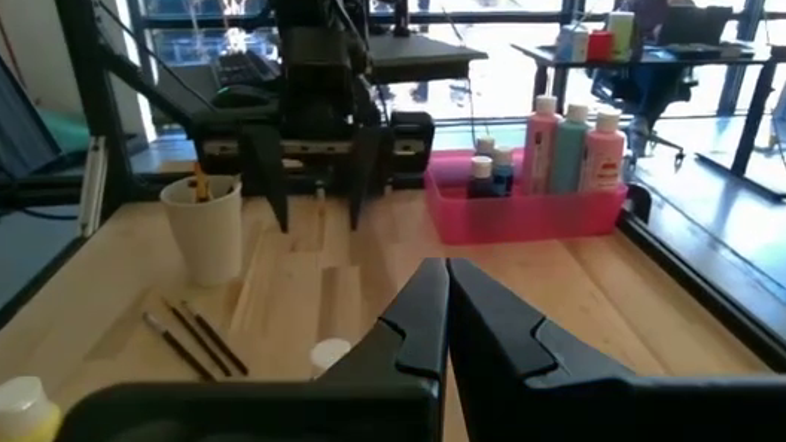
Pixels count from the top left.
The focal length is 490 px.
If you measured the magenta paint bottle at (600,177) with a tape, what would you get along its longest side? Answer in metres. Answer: 0.10 metres
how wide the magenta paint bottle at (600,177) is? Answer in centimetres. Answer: 4 centimetres
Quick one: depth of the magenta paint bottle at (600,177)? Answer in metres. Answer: 0.62 metres
